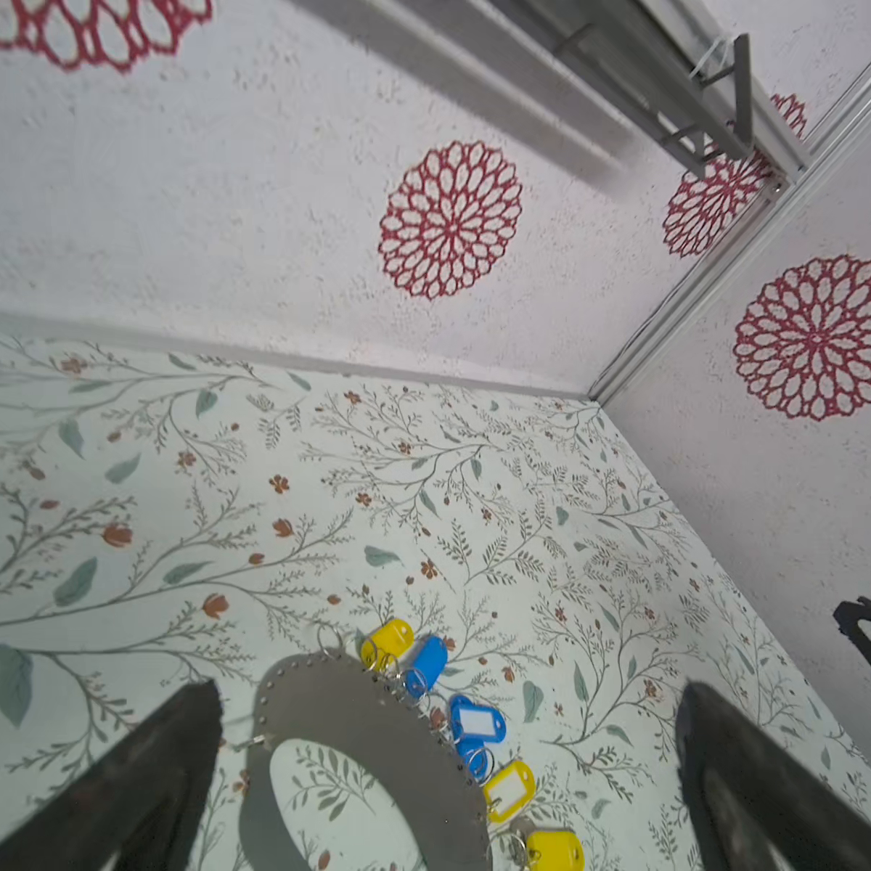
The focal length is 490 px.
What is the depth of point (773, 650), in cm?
61.8
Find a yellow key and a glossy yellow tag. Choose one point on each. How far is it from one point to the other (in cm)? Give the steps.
Yellow key: pixel (387, 645), depth ≈ 35.3 cm
Glossy yellow tag: pixel (508, 790), depth ≈ 33.0 cm
Offset across the image ≈ 11.9 cm
Depth offset = 35.3 − 33.0 = 2.3 cm
Total distance = √(offset across the image² + depth offset²) = √(11.9² + 2.3²) = 12.1 cm
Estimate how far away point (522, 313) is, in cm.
68.3
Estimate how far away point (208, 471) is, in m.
0.374
